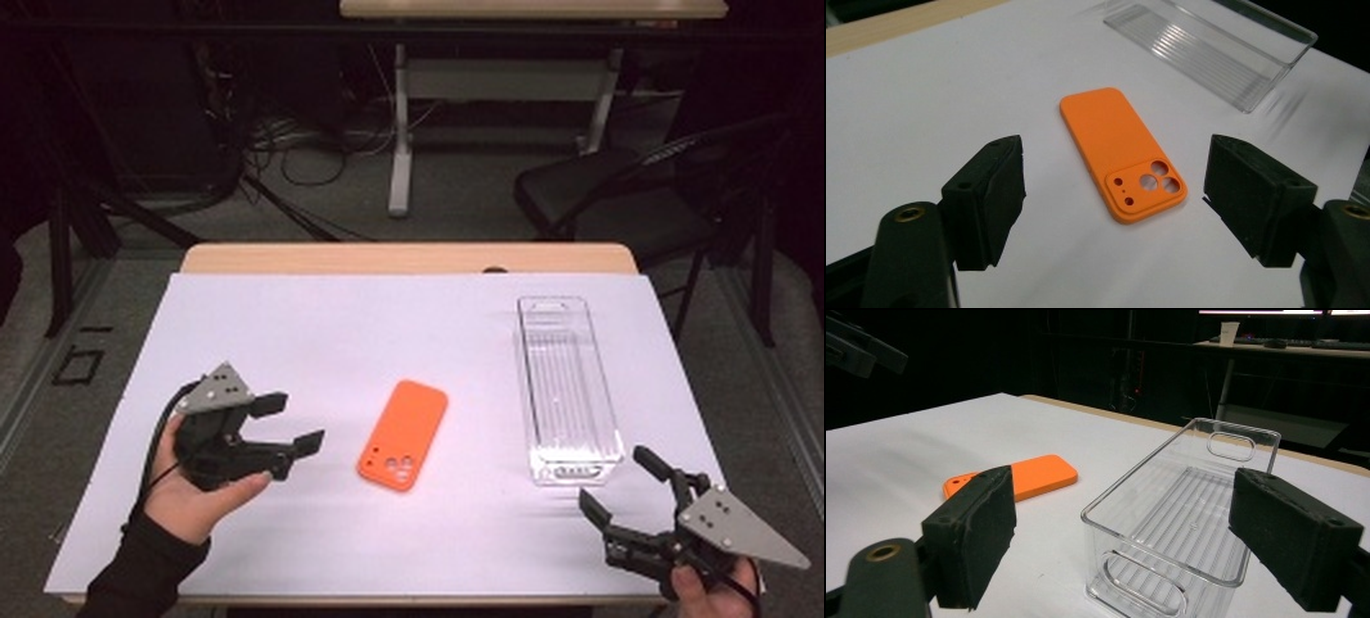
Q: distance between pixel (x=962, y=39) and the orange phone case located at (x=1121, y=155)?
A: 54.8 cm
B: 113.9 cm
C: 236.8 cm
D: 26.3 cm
D

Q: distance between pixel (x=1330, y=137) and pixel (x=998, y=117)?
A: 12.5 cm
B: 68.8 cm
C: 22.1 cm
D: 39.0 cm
D

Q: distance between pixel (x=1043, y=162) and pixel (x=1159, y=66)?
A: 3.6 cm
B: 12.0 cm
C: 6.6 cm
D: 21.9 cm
D

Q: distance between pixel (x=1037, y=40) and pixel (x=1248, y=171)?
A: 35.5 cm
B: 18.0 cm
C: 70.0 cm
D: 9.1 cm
A

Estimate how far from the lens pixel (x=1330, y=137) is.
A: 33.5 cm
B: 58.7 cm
A

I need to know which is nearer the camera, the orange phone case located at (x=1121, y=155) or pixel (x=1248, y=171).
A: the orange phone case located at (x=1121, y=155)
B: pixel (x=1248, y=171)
B

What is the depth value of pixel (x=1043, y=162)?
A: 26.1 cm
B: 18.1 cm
A

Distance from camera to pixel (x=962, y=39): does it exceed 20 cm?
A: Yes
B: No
A

